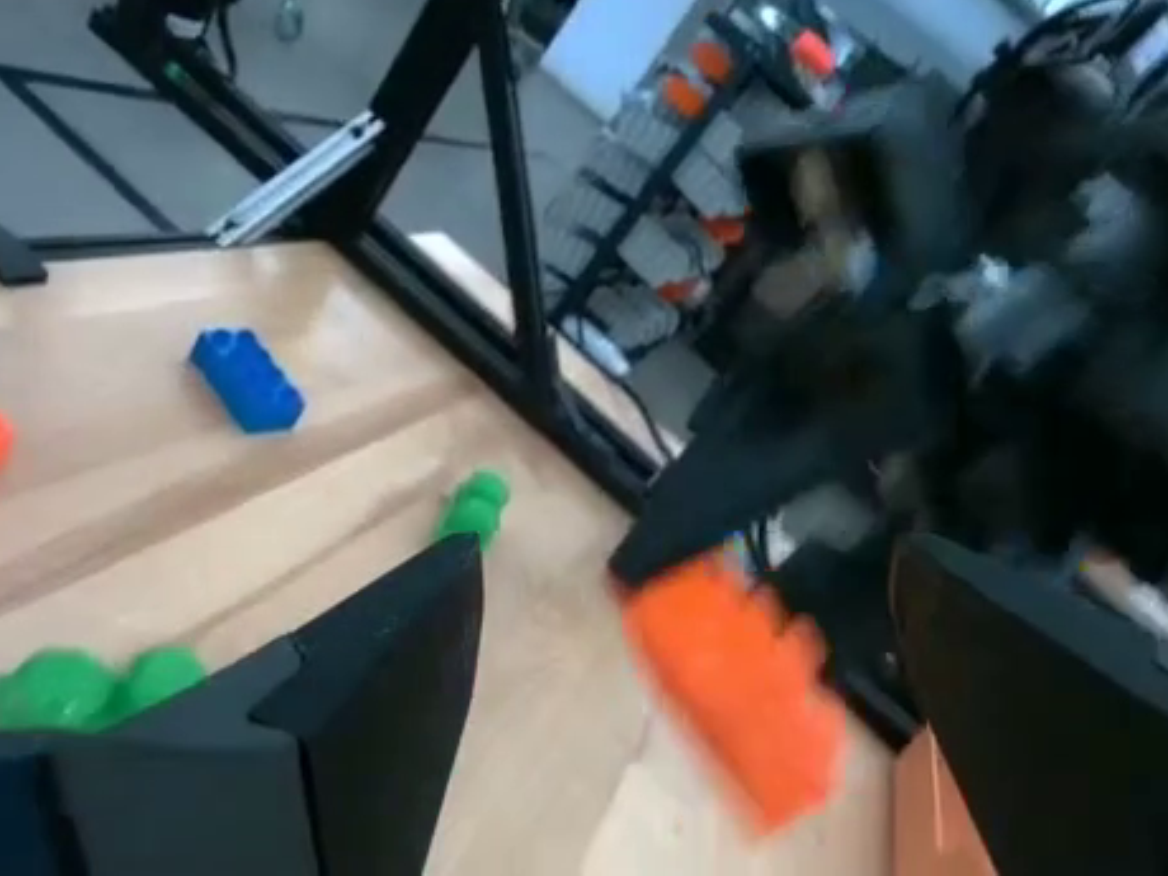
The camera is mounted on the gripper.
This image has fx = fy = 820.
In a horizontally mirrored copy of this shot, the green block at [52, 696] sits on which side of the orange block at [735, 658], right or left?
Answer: right
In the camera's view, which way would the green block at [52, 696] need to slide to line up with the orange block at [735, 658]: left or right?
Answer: right
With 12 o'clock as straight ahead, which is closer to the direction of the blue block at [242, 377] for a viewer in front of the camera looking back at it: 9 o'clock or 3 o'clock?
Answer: 3 o'clock
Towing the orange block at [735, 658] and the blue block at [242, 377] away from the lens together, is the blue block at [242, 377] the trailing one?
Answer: no
